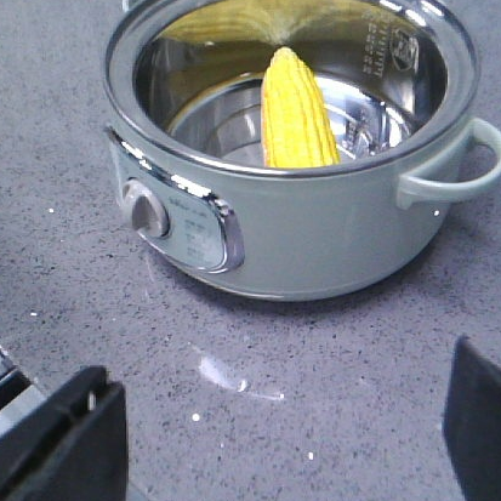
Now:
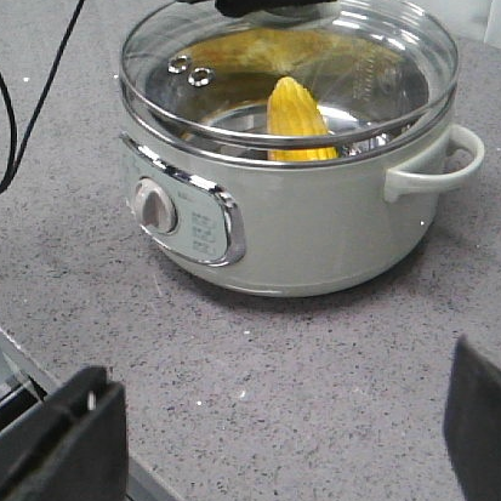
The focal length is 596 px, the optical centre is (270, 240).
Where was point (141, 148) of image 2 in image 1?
[127, 146]
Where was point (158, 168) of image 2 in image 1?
[146, 170]
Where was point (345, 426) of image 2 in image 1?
[349, 444]
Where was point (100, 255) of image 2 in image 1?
[90, 248]
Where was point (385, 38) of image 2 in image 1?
[402, 9]
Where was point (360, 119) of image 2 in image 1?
[372, 97]
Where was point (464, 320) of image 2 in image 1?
[477, 325]
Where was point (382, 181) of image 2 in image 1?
[395, 187]
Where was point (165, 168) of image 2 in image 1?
[154, 170]
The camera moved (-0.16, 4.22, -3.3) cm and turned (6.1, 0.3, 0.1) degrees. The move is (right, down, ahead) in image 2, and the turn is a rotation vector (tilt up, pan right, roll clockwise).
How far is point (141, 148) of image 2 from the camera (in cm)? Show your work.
Same point in image 1: (127, 146)
Lens distortion: small
With the camera's turn undone = (127, 146) rotated by (-6.1, -0.3, -0.1) degrees = (125, 210)
Parallax in y = 210 - 148 = 62 px
Pixels from centre = 210 - 240 = -30 px
Depth = (focal length * move down - pixels from centre * move ahead) / parallax = (596 * 4.22 - (-30) * (-3.3)) / 62 = (2515.12 - 99) / 62 = 2416.12 / 62 = 39.0 cm
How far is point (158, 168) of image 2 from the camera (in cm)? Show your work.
Same point in image 1: (146, 170)
Lens distortion: small
With the camera's turn undone = (146, 170) rotated by (-6.1, -0.3, -0.1) degrees = (144, 234)
Parallax in y = 234 - 168 = 66 px
Pixels from centre = 234 - 240 = -6 px
Depth = (focal length * move down - pixels from centre * move ahead) / parallax = (596 * 4.22 - (-6) * (-3.3)) / 66 = (2515.12 - 19.8) / 66 = 2495.32 / 66 = 37.8 cm
